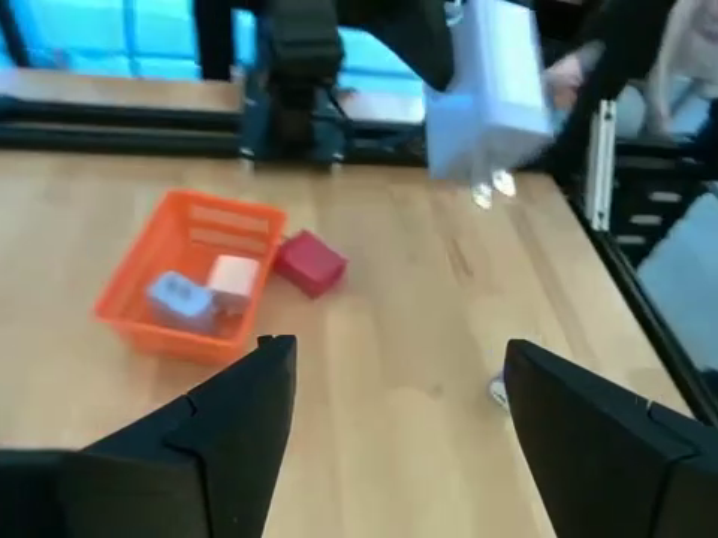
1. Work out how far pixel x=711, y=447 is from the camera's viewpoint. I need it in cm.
That's 6 cm.
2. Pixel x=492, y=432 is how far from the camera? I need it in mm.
Close to 400 mm.
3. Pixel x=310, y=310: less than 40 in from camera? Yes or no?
yes
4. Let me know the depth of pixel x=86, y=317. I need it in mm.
Depth: 409 mm.
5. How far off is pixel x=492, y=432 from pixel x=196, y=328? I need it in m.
Around 0.25 m.
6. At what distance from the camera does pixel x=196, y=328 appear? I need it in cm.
It's roughly 37 cm from the lens.
